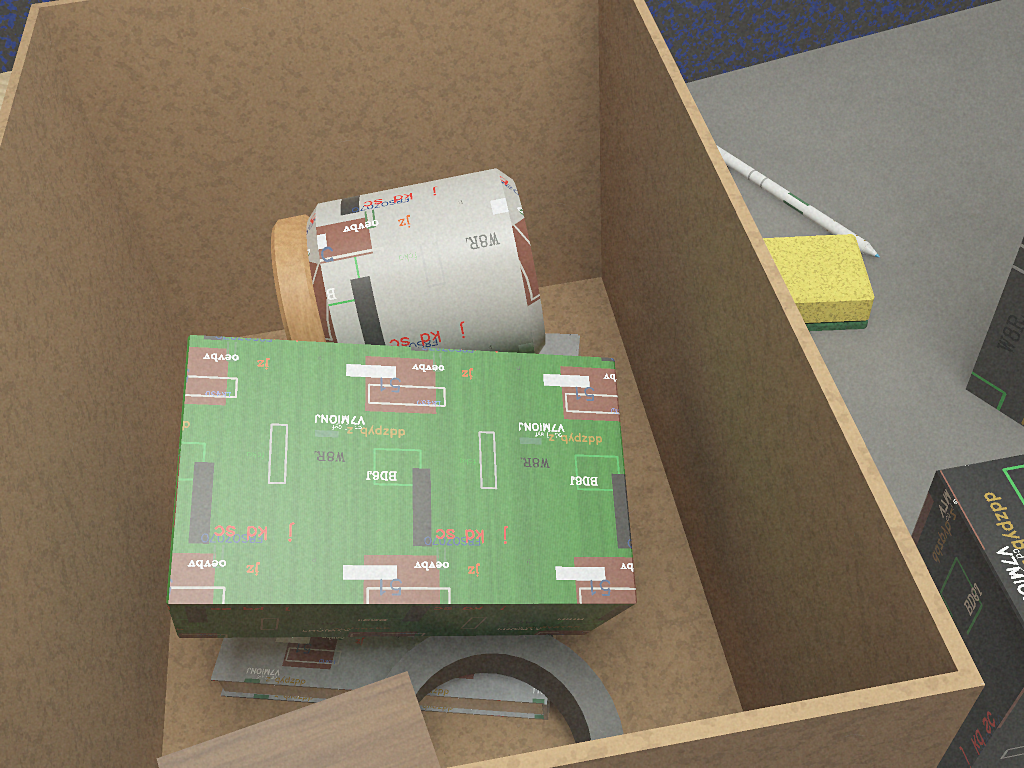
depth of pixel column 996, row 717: 370 mm
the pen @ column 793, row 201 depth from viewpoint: 667 mm
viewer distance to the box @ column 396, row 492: 379 mm
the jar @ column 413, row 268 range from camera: 413 mm
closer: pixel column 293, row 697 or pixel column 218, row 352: pixel column 218, row 352
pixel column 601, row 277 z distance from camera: 639 mm
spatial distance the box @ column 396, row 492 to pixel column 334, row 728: 83 mm
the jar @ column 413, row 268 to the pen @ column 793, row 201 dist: 342 mm
